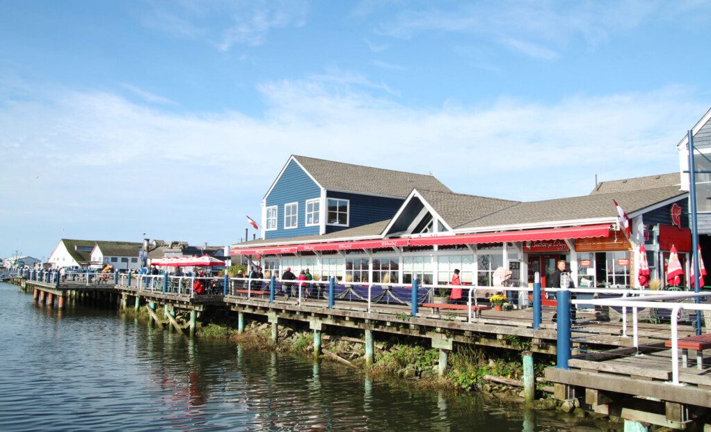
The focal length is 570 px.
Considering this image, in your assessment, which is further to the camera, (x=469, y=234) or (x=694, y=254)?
(x=469, y=234)

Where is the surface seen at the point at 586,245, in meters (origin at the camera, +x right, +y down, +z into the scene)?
(7.34, 0.95, 18.16)

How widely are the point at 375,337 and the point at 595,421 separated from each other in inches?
323

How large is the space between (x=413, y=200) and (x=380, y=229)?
241 centimetres

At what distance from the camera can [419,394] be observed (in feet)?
48.7

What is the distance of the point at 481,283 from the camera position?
2109 cm

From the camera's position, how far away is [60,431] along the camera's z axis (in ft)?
39.1

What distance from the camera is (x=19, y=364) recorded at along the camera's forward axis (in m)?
19.4

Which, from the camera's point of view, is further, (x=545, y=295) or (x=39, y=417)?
(x=545, y=295)

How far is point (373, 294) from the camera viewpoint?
24451mm

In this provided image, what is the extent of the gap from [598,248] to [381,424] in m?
9.47

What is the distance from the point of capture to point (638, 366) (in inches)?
307

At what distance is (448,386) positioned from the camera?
49.2 feet

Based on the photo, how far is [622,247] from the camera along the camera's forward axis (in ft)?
56.9

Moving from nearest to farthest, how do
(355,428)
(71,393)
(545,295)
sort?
(355,428) < (71,393) < (545,295)

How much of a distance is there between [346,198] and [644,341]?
73.9ft

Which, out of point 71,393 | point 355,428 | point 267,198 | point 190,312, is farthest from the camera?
point 267,198

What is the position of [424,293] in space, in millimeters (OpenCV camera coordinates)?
(2440, 2722, 20155)

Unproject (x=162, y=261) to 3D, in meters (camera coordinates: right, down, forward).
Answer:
(-12.00, 2.86, 35.56)

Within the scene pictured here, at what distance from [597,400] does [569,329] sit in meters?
1.66

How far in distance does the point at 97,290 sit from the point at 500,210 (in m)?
29.5

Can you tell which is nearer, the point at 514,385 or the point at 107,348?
the point at 514,385

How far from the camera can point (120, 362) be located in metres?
20.1
